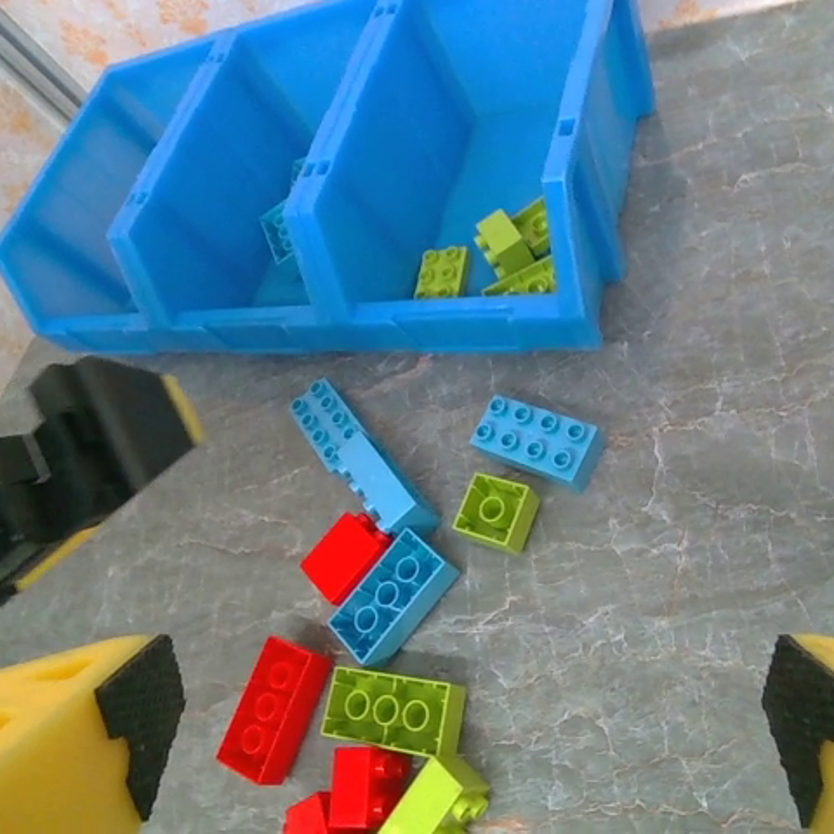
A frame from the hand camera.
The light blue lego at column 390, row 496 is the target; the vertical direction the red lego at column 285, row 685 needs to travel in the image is up.
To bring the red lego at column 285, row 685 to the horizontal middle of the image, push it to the right.
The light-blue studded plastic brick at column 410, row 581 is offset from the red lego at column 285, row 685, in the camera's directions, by 63 millimeters to the right, 53 millimeters up and 1 millimeter back.
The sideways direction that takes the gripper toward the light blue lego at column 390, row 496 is left.
